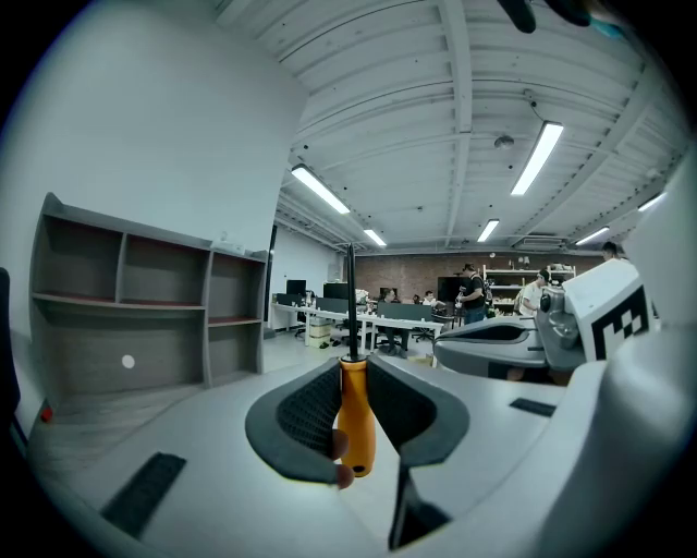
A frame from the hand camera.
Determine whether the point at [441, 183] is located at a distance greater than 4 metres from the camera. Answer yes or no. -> no
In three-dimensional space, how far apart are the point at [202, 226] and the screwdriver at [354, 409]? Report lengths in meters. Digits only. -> 0.81
